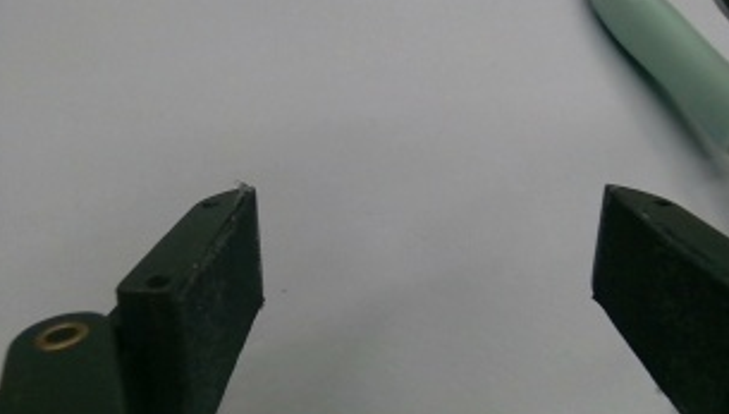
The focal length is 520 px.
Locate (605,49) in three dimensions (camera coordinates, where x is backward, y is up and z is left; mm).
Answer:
(-235, 73, -112)

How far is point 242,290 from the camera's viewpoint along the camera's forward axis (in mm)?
88

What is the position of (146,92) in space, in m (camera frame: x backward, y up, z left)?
(-0.189, 0.042, 0.079)

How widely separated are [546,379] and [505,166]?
0.076 m

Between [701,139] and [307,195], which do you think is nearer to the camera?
[307,195]

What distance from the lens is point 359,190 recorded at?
0.172 meters

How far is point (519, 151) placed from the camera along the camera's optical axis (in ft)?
0.623

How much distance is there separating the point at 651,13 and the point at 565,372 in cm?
16.5

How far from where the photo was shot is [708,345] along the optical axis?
0.070 meters

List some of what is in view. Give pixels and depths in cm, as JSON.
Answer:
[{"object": "whisk", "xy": [708, 99], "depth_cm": 18.8}]

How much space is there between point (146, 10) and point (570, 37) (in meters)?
0.189

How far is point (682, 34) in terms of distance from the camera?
207 mm

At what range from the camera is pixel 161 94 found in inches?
7.43

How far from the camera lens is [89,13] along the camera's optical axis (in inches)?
8.33

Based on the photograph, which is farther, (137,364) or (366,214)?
(366,214)

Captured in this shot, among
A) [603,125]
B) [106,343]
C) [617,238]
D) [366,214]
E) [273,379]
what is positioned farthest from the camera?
[603,125]

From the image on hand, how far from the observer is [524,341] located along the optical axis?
146 millimetres

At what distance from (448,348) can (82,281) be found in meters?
0.102
